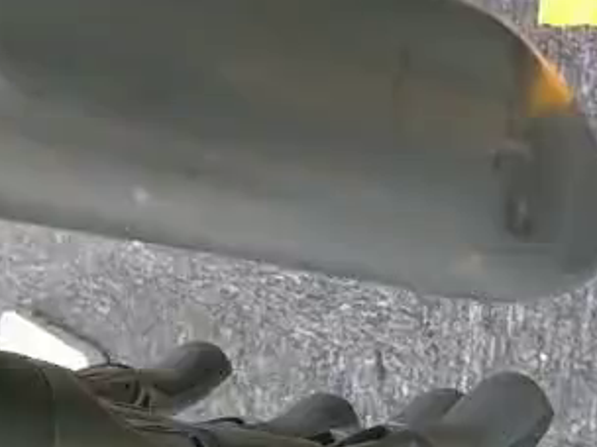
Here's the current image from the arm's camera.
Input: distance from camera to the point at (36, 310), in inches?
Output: 56.5 in
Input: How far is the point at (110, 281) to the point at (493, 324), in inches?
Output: 25.8 in
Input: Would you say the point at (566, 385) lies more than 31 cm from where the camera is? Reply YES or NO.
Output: YES
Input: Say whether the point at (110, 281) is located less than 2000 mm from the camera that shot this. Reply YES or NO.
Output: YES
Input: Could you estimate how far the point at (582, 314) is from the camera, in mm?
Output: 717 mm
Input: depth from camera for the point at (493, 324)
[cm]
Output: 78.0 cm
